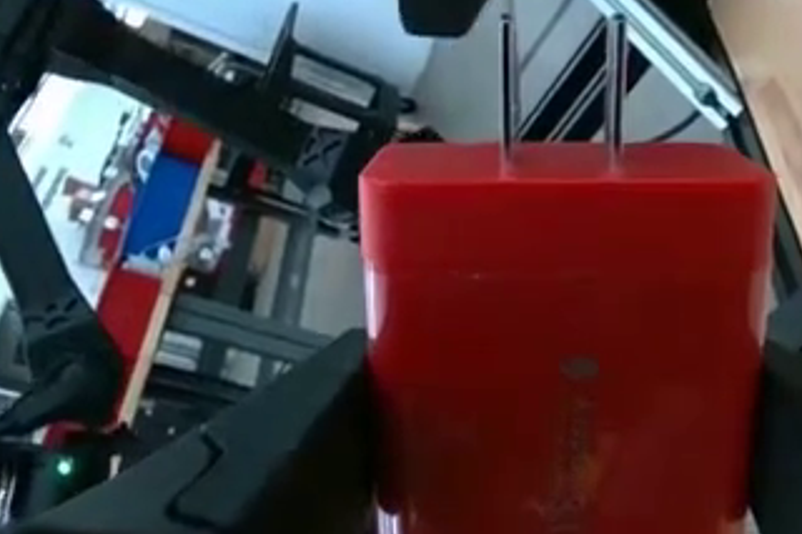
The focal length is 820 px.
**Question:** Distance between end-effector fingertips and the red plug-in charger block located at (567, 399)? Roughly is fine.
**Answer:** 2 cm.

